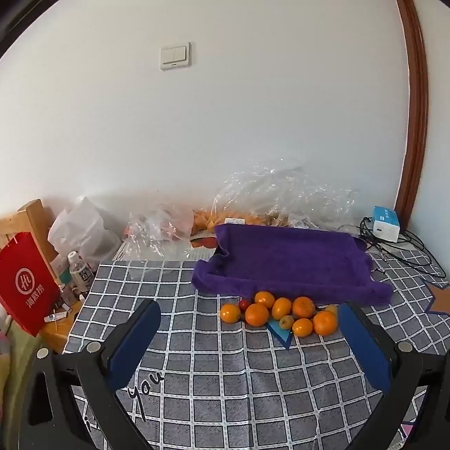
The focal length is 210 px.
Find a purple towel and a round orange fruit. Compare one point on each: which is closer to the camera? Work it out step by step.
Purple towel: at (323, 266), depth ≈ 46.0 cm
Round orange fruit: at (255, 314), depth ≈ 33.0 cm
Compare the depths: 33.0 < 46.0
Answer: round orange fruit
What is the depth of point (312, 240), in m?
0.532
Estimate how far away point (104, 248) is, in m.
0.564
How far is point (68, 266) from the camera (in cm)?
42.9
